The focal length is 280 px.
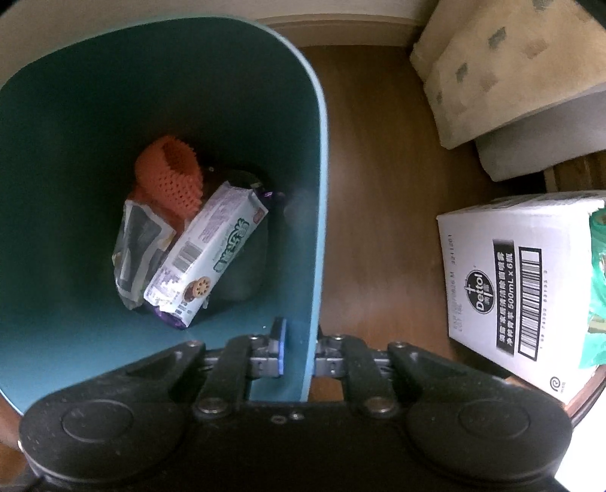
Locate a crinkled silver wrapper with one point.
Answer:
(136,242)

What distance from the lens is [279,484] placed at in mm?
33

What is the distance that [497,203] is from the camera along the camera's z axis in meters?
0.276

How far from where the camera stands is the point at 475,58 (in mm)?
180

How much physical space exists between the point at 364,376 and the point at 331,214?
0.262 m

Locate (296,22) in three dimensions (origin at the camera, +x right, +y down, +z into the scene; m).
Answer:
(-0.006, -0.272, 0.242)

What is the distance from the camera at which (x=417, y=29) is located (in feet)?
0.847

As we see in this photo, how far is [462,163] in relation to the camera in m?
0.331

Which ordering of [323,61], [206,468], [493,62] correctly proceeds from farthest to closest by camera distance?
[323,61] > [493,62] > [206,468]

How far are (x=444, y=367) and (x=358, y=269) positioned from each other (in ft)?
0.855

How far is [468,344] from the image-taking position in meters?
0.302

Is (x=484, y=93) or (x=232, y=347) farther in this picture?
(x=484, y=93)

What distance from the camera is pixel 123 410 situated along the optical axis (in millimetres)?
44

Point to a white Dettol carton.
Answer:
(519, 287)

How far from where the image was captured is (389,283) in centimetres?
33.3

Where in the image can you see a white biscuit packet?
(204,257)

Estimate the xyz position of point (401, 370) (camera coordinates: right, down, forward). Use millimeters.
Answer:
(29, 34, 74)

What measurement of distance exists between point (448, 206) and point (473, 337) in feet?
0.567

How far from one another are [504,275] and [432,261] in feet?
0.382

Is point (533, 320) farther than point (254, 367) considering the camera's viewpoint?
Yes

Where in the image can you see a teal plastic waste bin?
[318,189]
